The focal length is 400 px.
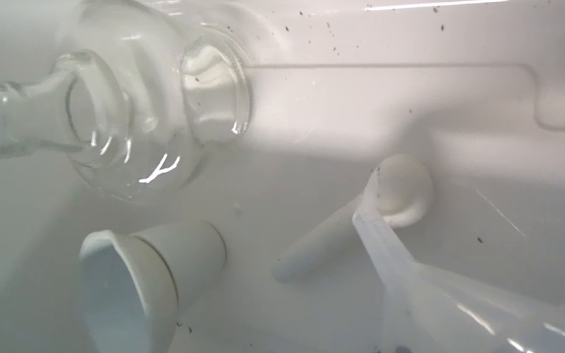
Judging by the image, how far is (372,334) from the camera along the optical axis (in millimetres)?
191

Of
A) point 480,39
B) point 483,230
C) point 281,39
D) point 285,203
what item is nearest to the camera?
point 480,39

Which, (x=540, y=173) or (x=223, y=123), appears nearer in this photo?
(x=540, y=173)

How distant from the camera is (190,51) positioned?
16.4cm

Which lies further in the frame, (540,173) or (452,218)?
(452,218)

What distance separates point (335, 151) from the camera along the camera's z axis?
17.0 cm

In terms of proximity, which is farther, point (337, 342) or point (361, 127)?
point (337, 342)

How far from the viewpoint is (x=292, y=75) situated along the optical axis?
171mm

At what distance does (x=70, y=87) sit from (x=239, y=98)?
0.058 meters

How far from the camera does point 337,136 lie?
16.6cm

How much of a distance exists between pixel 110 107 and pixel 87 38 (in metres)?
0.024

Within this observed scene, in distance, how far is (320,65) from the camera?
161 millimetres

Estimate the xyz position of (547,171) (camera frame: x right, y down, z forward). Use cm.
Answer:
(9.0, -0.1, 11.9)

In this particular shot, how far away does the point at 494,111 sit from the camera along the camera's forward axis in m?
0.124

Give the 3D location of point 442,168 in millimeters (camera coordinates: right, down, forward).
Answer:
(61, -3, 142)

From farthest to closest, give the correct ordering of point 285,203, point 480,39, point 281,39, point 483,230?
point 285,203 > point 281,39 > point 483,230 > point 480,39

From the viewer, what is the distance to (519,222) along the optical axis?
0.131 metres

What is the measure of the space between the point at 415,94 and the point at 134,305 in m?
0.145

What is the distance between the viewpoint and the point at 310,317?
0.214m

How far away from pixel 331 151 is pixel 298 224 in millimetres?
43

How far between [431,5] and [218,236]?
0.161 m

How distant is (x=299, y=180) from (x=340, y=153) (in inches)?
1.08

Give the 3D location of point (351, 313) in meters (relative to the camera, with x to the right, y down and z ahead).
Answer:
(0.035, 0.062, 0.195)
